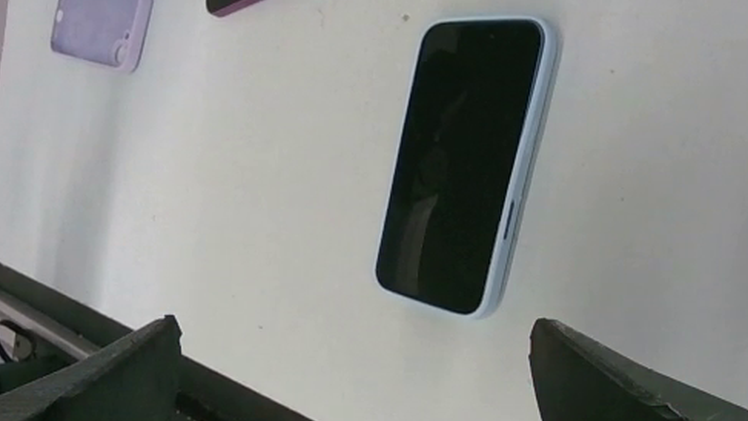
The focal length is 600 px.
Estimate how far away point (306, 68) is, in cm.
38.6
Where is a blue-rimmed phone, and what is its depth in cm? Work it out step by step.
Position in the image: (464, 165)
Endpoints: (435, 307), (496, 17)
Size in the image = √((496 − 435)² + (307 − 17)²) = 296 px
Actual size ≈ 14.7 cm
Distance from the camera = focal length × actual size / size in the image = 600 × 14.7 / 296 = 29.8 cm
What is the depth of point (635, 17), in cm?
26.1
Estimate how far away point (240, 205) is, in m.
0.422
